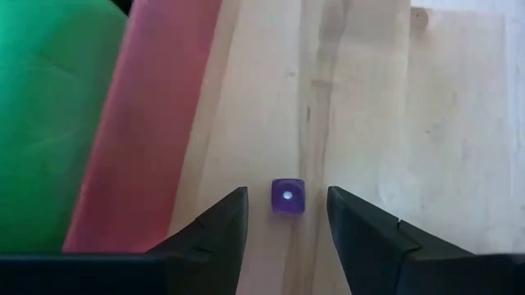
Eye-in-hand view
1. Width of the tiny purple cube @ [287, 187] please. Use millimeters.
13
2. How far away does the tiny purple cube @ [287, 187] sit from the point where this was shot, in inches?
4.1
